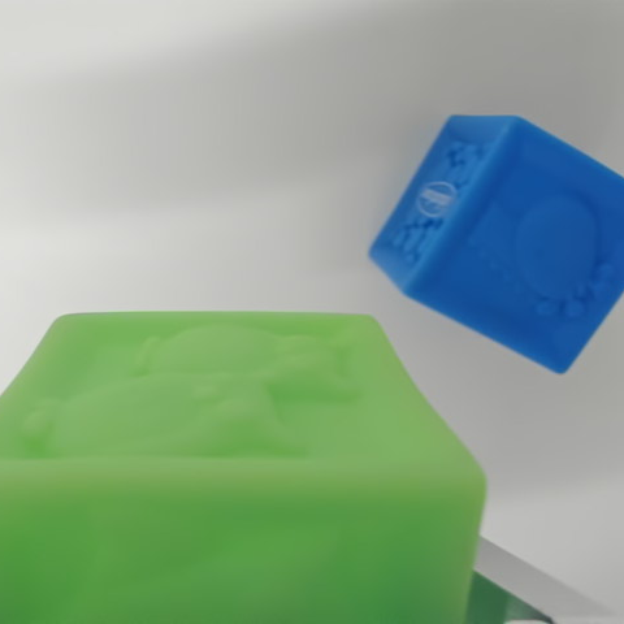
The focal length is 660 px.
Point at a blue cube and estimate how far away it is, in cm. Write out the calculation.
Location: (505, 234)
Opposite edges: (464, 324), (570, 146)
Span in pixels = √((570 - 464)² + (324 - 146)²) = 207 px
Actual span ≈ 5.3 cm
Distance from the camera = focal length × actual span / span in pixels = 660 × 5.3 / 207 = 16.9 cm
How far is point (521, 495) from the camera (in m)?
0.256
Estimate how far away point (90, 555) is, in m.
0.070
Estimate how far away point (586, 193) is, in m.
0.175
